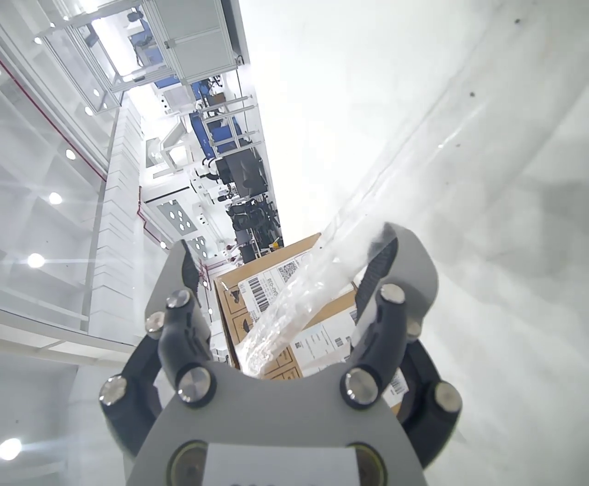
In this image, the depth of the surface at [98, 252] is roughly 164.0 in.
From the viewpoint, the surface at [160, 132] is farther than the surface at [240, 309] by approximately 236.3 in.
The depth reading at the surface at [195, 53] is 103.7 in.
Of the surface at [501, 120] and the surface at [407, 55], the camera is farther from the surface at [407, 55].
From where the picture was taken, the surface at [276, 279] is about 10.8 in away.
